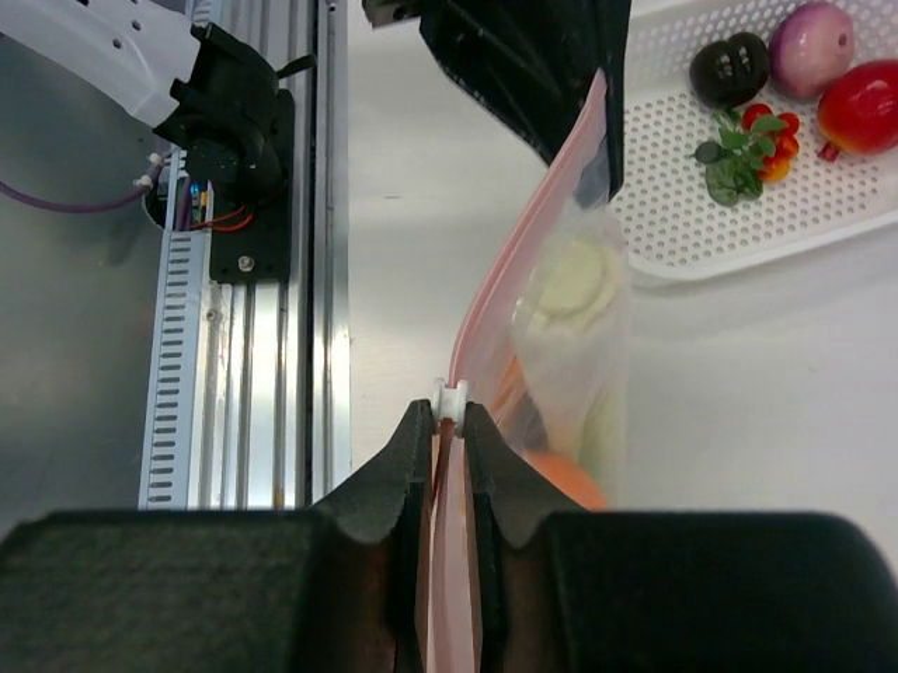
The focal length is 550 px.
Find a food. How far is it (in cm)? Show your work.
Pixel: (859, 108)
Edges: (858, 66), (858, 153)
Apparent span = 153 - 66 = 87 px
Actual span ≈ 7.2 cm
Distance = focal length · actual span / apparent span = 550 · 7.2 / 87 = 45.5 cm
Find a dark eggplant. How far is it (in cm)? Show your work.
Pixel: (727, 73)
Edges: (720, 41), (742, 102)
Apparent span = √((742 - 720)² + (102 - 41)²) = 65 px
Actual span ≈ 5.6 cm
Distance = focal length · actual span / apparent span = 550 · 5.6 / 65 = 47.4 cm
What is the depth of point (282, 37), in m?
0.561
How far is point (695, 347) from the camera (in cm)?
47.0
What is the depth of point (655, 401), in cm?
45.7
